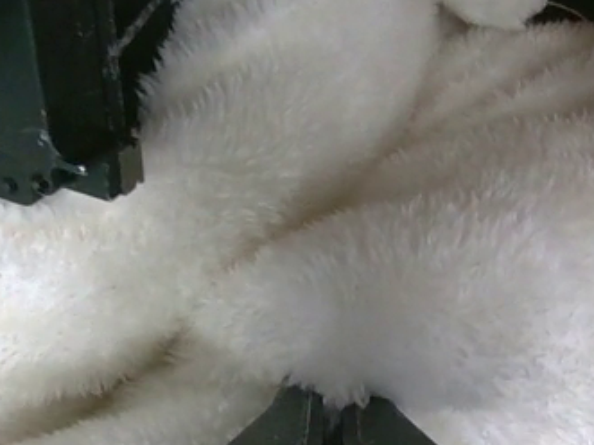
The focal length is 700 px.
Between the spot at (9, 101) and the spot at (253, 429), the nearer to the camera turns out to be the spot at (253, 429).
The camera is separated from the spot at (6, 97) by 4.6 in.
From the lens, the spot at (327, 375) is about 4.7 in away.
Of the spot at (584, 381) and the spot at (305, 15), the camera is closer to the spot at (584, 381).
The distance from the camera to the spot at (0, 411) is 5.6 in.
